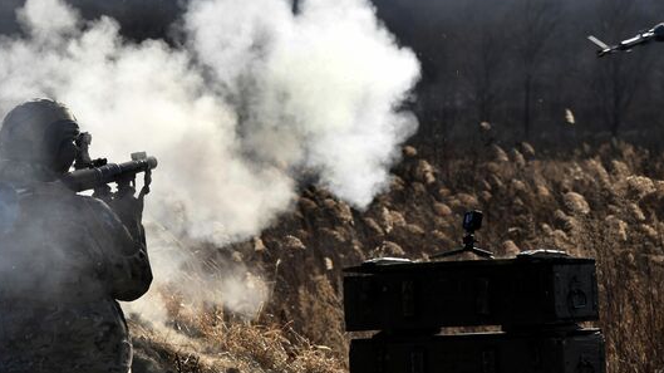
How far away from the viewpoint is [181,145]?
1189cm

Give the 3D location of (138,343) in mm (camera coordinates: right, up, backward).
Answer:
(-1362, -1106, -9025)

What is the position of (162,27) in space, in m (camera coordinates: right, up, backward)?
(-2.62, 2.46, -19.78)

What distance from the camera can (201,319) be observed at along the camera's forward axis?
33.7 ft

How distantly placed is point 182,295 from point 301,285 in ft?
5.24

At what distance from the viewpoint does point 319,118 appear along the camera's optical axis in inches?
477

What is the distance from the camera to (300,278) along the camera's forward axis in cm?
1272

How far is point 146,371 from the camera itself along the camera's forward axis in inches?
346

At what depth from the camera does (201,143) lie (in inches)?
477

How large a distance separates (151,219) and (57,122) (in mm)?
6399

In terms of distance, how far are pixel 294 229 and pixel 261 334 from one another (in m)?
4.35

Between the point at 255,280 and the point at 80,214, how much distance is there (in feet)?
22.2

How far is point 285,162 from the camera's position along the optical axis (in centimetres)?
1281

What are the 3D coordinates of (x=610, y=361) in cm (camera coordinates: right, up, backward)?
(190, -119, -878)

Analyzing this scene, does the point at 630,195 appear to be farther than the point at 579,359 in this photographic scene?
Yes

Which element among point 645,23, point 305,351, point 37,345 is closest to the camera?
point 37,345

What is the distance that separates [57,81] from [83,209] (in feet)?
20.3

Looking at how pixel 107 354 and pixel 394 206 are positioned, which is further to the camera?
pixel 394 206

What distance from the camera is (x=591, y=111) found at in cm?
5552

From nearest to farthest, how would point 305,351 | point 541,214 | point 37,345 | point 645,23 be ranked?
point 37,345 < point 305,351 < point 541,214 < point 645,23

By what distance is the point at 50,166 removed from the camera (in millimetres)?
5579

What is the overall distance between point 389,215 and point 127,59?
3407 millimetres

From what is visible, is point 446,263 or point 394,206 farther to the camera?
point 394,206
